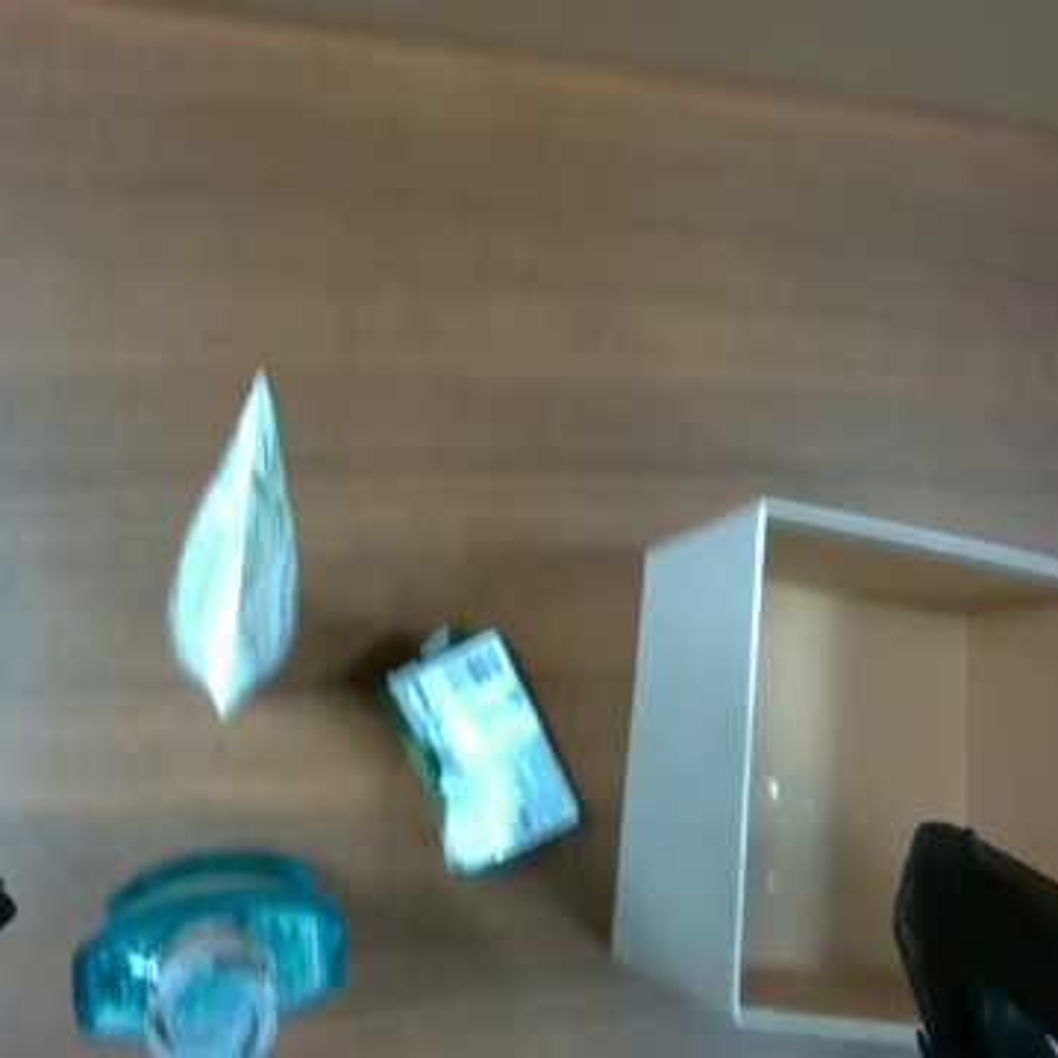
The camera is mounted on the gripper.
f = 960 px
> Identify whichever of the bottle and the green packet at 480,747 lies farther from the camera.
the green packet
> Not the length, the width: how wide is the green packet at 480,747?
2.1 inches
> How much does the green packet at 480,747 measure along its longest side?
3.6 inches
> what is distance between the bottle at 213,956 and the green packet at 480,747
7.1 inches
